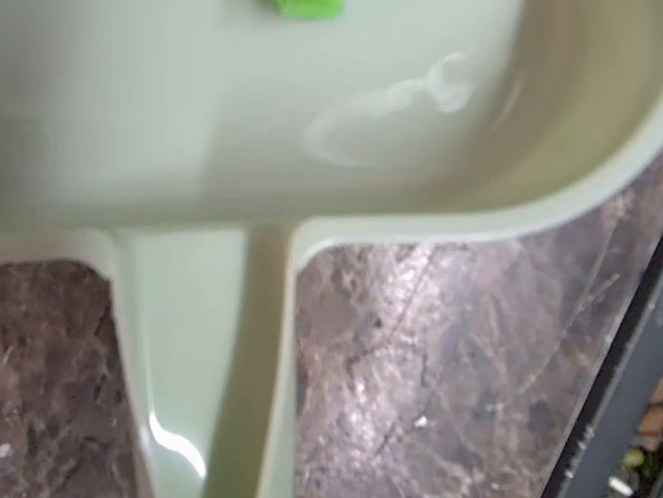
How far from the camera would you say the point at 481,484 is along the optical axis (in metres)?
0.148

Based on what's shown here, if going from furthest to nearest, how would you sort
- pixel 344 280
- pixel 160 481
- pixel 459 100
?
pixel 344 280 > pixel 459 100 > pixel 160 481

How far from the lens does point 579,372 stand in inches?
5.63

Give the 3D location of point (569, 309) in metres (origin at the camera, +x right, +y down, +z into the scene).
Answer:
(0.044, 0.010, 0.139)

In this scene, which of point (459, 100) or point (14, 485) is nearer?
point (459, 100)

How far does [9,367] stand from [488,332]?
9.5cm

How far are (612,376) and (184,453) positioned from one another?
0.098 meters

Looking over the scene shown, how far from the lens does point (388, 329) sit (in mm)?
136

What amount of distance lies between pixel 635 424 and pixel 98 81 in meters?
0.121

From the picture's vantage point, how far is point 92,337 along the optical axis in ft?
0.423

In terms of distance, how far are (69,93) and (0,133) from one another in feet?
0.040

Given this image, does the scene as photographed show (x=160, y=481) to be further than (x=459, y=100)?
No

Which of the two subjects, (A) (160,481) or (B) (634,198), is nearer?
(A) (160,481)

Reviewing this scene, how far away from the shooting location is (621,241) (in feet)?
0.447

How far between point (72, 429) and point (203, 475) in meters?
0.071

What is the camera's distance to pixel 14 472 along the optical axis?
0.443 feet

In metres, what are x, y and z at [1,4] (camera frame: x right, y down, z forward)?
(-0.053, -0.036, 0.096)

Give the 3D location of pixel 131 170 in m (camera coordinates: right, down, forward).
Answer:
(-0.032, -0.012, 0.101)

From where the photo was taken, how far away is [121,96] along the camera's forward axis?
0.101 metres

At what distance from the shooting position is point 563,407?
0.145m

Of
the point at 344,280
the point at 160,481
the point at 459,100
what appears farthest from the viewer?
the point at 344,280

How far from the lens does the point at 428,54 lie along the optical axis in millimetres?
106

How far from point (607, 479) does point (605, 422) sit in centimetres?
1.2
